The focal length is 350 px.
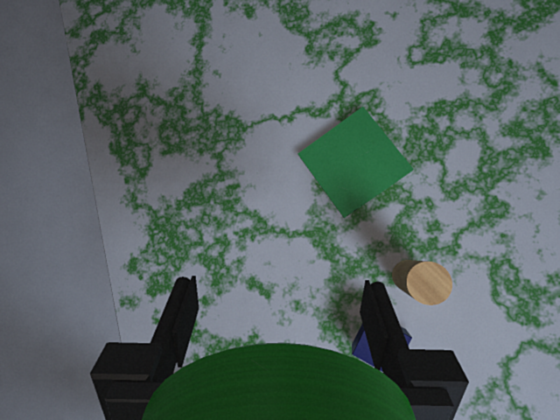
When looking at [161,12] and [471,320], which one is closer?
[471,320]

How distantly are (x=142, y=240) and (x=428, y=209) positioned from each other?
0.225m

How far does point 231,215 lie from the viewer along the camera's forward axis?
0.916 feet

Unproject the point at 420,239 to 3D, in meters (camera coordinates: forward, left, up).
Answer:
(0.249, -0.099, -0.021)

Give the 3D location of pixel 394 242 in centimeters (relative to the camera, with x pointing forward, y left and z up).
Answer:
(25.3, -8.2, -2.3)

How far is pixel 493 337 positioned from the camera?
0.764ft

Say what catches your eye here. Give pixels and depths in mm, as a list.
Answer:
- cylinder [423,281]: 182 mm
- tile [354,162]: 259 mm

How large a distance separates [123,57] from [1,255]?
120.0cm

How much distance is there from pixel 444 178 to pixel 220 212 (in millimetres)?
170

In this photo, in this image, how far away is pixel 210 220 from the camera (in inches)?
11.11

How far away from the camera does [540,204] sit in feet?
0.778

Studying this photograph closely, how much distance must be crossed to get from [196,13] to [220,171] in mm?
145

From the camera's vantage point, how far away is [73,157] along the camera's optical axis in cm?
116.8

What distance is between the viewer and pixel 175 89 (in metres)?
0.304

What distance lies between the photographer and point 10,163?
1.216 meters

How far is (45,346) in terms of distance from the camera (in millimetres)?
1100

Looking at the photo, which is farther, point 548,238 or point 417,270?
point 548,238

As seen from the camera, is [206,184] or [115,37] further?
[115,37]
